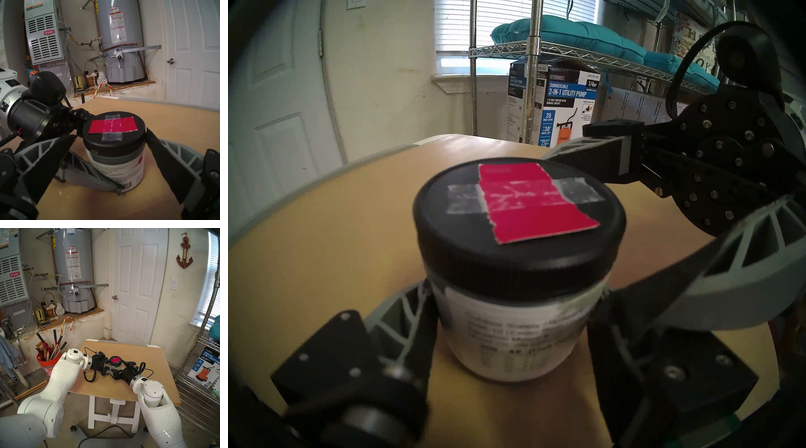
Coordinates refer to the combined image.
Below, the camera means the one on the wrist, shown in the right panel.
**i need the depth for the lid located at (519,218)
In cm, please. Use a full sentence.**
As far as I can tell, the lid located at (519,218) is 6.6 cm from the camera.

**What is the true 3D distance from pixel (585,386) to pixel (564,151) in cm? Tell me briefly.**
The 3D distance between pixel (585,386) and pixel (564,151) comes to 12.3 cm.

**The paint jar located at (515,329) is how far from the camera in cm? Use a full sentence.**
The distance between the lens and the paint jar located at (515,329) is 6.7 cm.

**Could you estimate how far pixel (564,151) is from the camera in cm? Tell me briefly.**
Pixel (564,151) has a depth from the camera of 12.4 cm.

